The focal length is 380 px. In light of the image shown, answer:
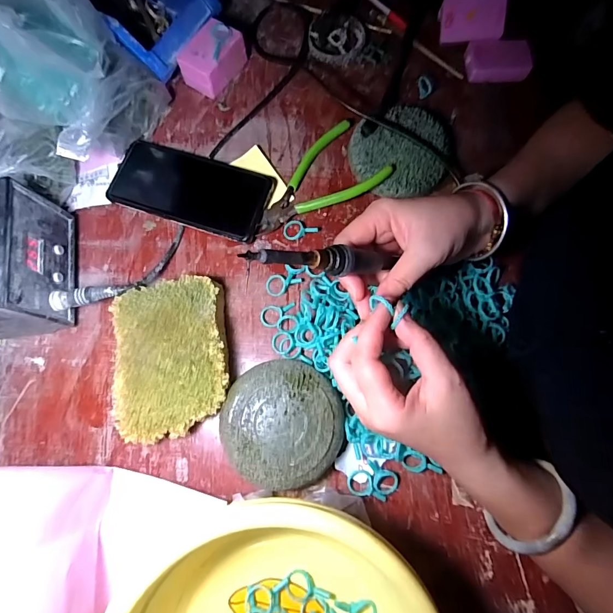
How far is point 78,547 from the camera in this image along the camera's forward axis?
28.8 centimetres

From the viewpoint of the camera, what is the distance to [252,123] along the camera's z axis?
0.43 meters

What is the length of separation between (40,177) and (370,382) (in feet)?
1.22

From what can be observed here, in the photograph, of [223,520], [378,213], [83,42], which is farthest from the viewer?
[83,42]

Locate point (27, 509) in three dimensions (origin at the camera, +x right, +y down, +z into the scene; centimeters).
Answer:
(-18.8, 13.7, 26.6)

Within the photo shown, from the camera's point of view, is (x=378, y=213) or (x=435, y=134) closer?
(x=378, y=213)

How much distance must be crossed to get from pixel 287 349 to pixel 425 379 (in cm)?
14.6

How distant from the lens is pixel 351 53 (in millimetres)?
434

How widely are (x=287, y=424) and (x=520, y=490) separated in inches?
6.90

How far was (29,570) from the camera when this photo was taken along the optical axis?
0.25 meters

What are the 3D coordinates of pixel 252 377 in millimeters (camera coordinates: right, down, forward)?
(-47, 61, 333)

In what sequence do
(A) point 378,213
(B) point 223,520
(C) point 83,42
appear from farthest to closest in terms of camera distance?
(C) point 83,42
(A) point 378,213
(B) point 223,520

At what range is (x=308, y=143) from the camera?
42.4cm

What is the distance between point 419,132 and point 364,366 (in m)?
0.28

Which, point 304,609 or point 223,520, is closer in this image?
point 223,520

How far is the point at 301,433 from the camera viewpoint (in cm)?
31.9

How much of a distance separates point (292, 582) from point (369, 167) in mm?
383

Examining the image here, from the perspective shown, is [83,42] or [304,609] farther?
[83,42]

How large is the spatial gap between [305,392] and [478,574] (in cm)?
20.9

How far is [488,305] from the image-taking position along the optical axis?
365 millimetres

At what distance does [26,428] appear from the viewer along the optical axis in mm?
362

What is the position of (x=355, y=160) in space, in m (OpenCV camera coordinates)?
(0.052, -0.155, 0.399)

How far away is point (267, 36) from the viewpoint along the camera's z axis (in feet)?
1.51
